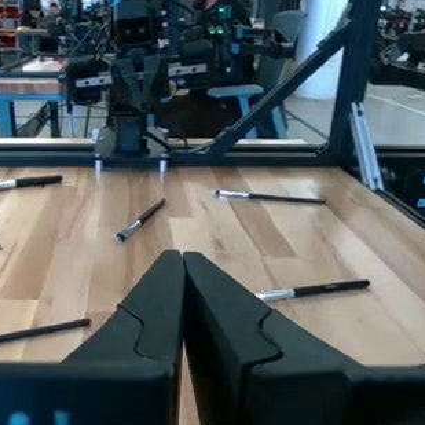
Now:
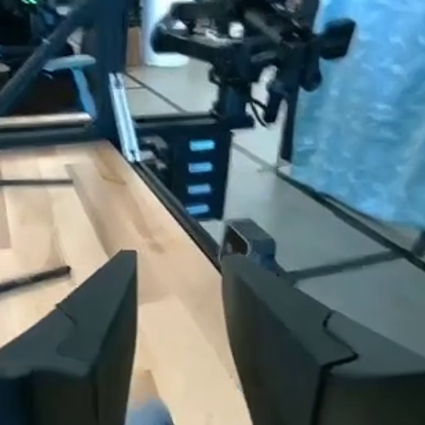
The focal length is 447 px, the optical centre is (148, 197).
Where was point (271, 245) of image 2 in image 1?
out of view
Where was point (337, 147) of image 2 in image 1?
out of view
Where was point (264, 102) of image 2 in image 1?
out of view
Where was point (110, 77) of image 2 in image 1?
[352, 105]
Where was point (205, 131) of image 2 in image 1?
out of view
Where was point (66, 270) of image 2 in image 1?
[364, 284]
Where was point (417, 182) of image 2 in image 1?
out of view
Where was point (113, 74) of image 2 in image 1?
[354, 103]
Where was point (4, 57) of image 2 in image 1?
hidden
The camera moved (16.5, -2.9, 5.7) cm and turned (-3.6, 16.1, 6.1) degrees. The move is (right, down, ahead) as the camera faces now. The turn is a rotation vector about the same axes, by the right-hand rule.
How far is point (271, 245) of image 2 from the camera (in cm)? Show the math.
Match in image 1: out of view, so can't triangulate
Depth ~ 37.4 cm
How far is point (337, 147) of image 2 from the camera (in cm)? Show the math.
Match in image 1: out of view, so can't triangulate
Depth ~ 252.3 cm
